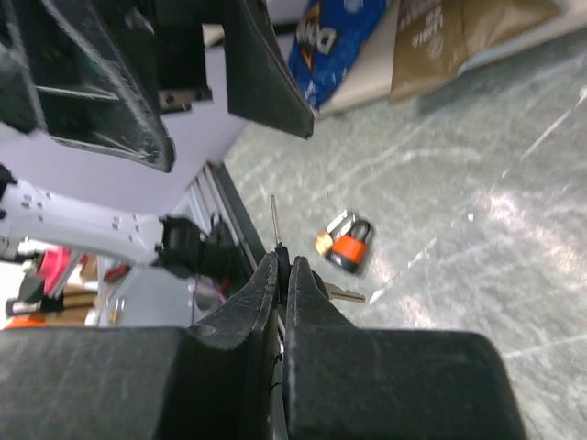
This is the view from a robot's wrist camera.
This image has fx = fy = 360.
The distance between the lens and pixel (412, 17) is 46.4cm.
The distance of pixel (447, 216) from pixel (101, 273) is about 104.2cm.
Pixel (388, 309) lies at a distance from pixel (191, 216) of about 54.3cm.
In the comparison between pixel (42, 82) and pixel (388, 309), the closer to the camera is pixel (42, 82).
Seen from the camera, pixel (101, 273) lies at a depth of 108.8cm.
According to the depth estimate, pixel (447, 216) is 40.7cm from the camera.
